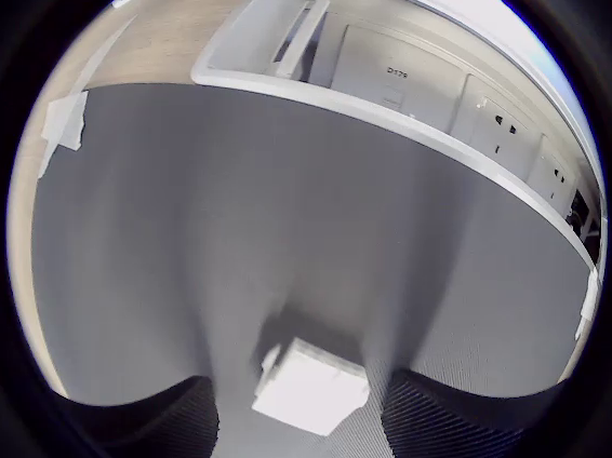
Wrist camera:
**From where this photo was taken, how far away is pixel x=426, y=338 (centimeters)? Reply in plain English.**
Maybe 7.8 centimetres.

**How far does pixel x=258, y=22 lie from the point of view of this shot (centimeters)? Reply in plain English.**
About 8.6 centimetres.

**distance from camera to pixel x=235, y=180 (centimeters)? Reply in plain English.**
8.0 centimetres from the camera.

**Let me know the depth of pixel x=404, y=367. (Unit: centimeters) Reply in plain English.**
The camera is 7.8 centimetres from pixel x=404, y=367.

**Depth estimate for pixel x=282, y=404, please. (Unit: centimeters) Reply in plain English.**
7.1 centimetres or so.

**how far between pixel x=258, y=22 and pixel x=282, y=404
(Unit: centimeters) Reply in plain English.**
roughly 13.0 centimetres

